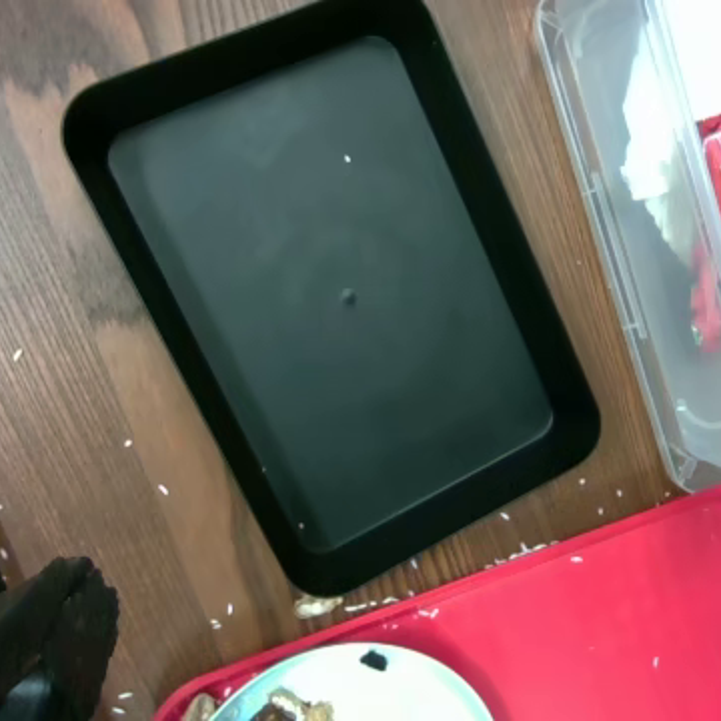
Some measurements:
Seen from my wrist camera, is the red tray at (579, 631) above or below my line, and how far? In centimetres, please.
Down: 25.4 cm.

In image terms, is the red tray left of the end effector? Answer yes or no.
No.

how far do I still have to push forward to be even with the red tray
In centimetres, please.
21.6 cm.

